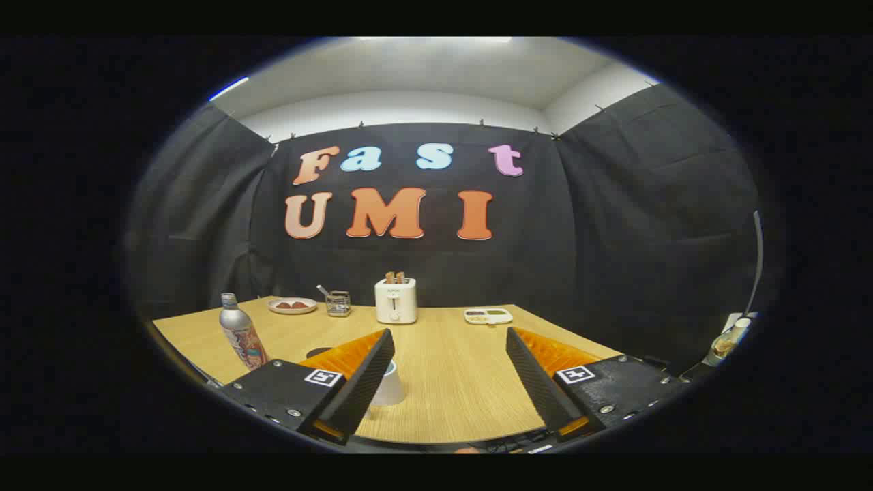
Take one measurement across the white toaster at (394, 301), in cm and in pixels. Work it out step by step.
Real span ≈ 12.6 cm
Endpoints: (375, 302), (416, 300)
Span in pixels = √((416 − 375)² + (302 − 300)²) = 41 px
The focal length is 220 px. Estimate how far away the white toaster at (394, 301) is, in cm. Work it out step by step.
Distance from the camera = focal length × real span ÷ span in pixels = 220 × 12.6 ÷ 41 = 67.6 cm
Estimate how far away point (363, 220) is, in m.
0.935
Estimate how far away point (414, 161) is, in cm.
96.2
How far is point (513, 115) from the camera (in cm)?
148.0
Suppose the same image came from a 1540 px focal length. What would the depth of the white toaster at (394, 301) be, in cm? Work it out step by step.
Distance from the camera = focal length × real span ÷ span in pixels = 1540 × 12.6 ÷ 41 = 473.3 cm
